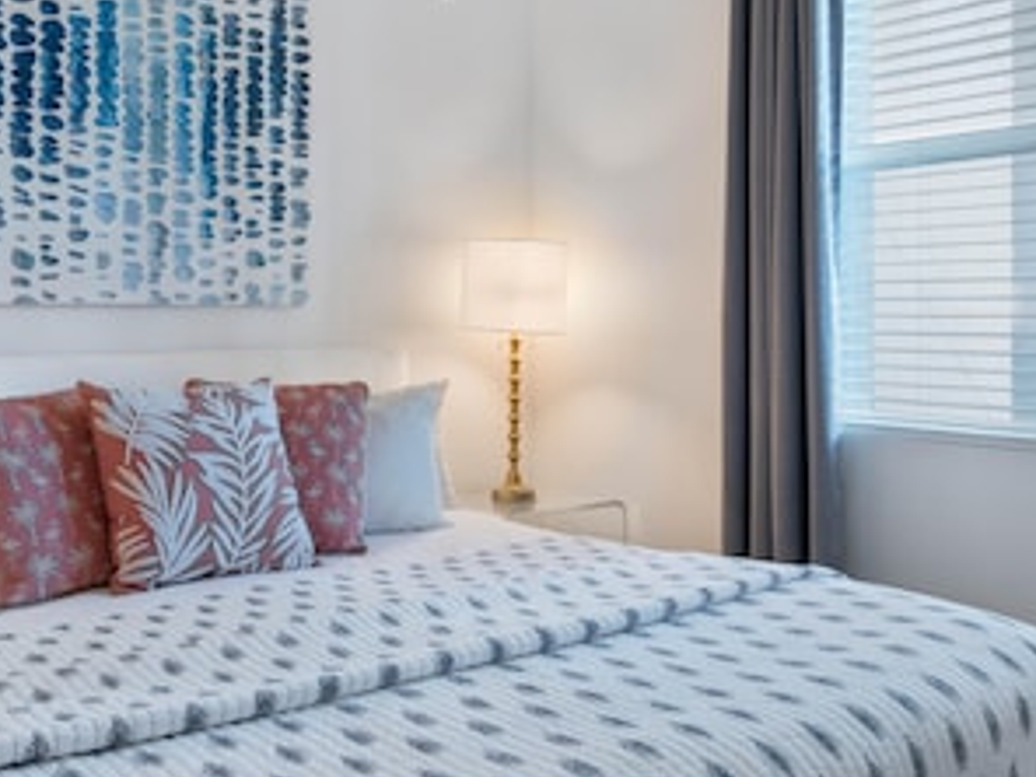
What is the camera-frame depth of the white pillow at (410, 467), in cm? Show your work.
Edges: (405, 386), (405, 532)
True size across the line of sight ≈ 36.9 cm
Size in pixels = 532 - 386 = 146 px
Focal length ≈ 1130 px
Distance from the camera = focal length × true size / size in pixels = 1130 × 36.9 / 146 = 285.6 cm
